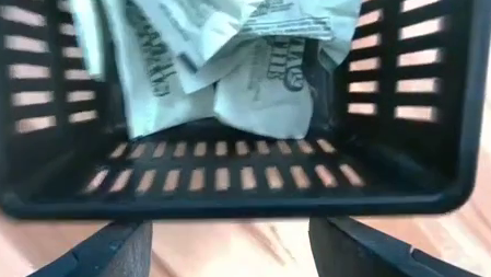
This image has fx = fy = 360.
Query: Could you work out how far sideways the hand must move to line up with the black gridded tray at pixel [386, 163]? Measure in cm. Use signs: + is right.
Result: 4.1
